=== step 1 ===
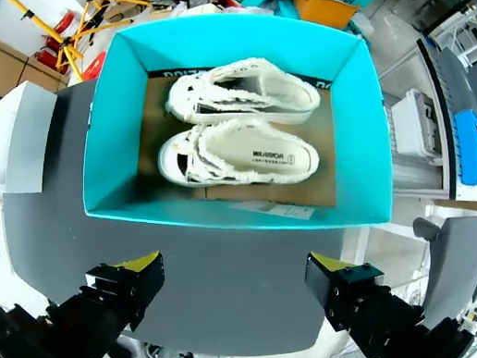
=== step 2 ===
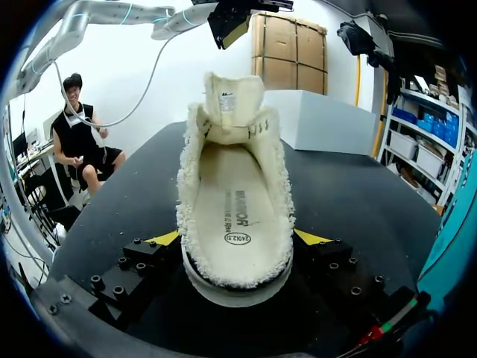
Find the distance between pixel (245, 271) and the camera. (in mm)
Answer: 75
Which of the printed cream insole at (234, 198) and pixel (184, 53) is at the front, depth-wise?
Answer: printed cream insole at (234, 198)
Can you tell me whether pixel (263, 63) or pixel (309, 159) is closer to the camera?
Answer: pixel (309, 159)
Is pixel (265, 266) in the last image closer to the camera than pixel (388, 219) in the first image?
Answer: yes
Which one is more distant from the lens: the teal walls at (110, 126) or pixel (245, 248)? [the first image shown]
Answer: pixel (245, 248)
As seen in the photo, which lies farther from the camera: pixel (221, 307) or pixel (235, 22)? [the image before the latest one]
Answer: pixel (221, 307)
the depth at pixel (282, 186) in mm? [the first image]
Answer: 343
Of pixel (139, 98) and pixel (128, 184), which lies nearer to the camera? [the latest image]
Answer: pixel (128, 184)
